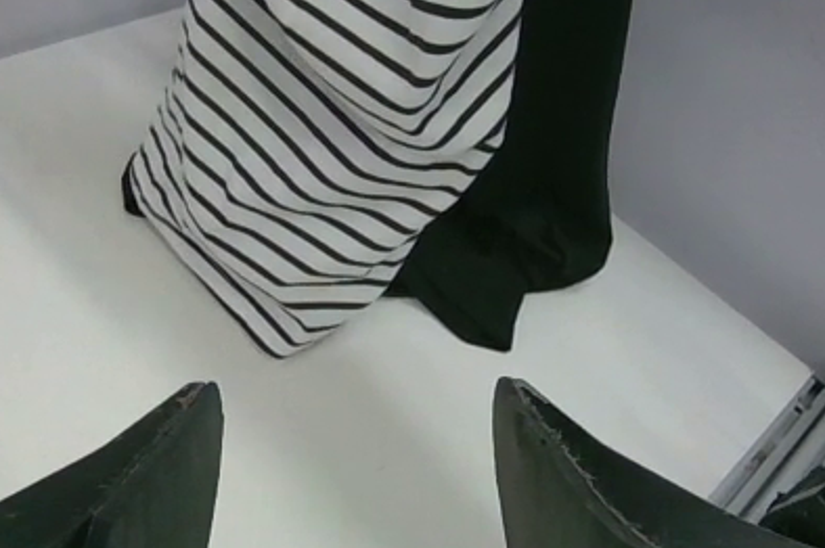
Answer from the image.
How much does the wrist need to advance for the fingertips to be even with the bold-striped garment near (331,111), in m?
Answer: about 0.330 m
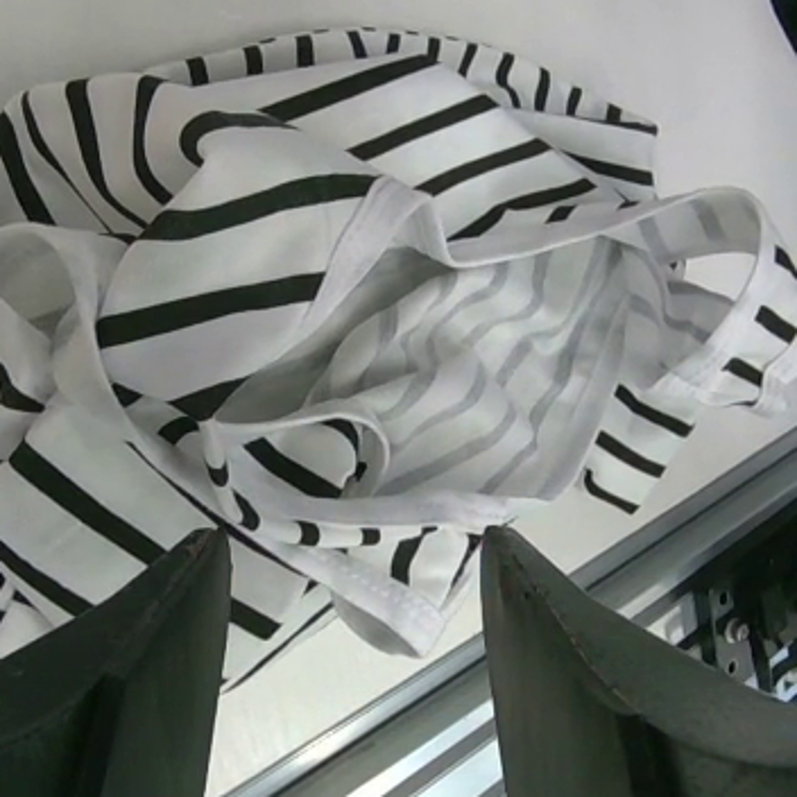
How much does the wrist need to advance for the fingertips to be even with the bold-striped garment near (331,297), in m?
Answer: about 0.056 m
